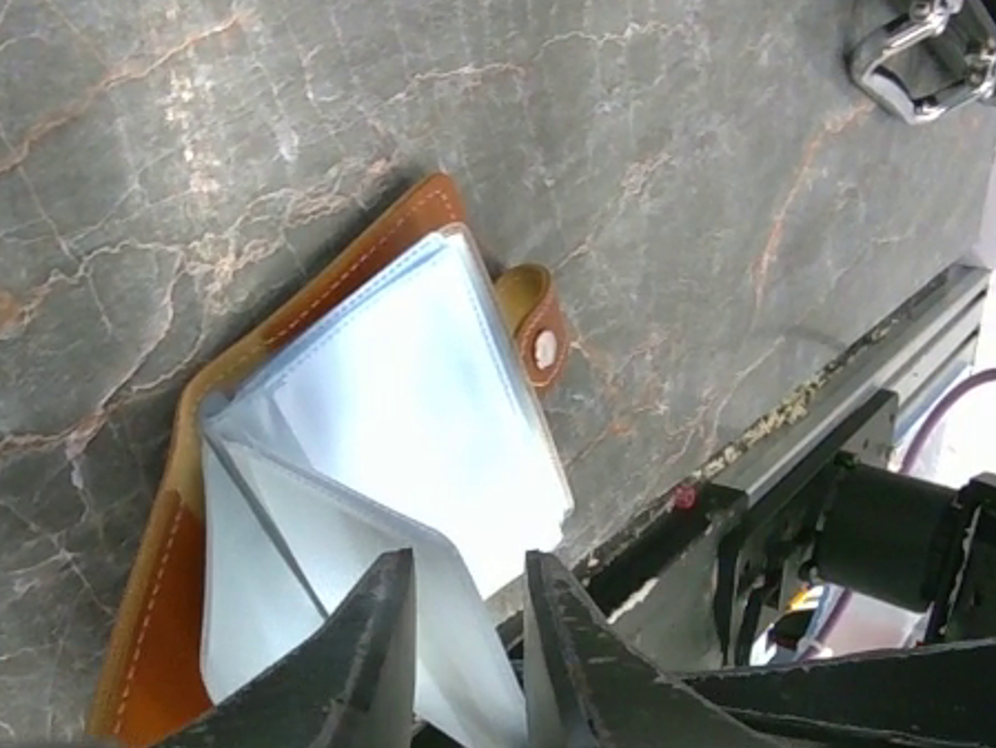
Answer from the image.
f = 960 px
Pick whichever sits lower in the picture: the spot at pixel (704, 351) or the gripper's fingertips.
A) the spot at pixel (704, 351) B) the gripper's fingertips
B)
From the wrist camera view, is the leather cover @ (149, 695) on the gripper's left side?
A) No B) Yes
B)
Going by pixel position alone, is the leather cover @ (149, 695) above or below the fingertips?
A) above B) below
B)
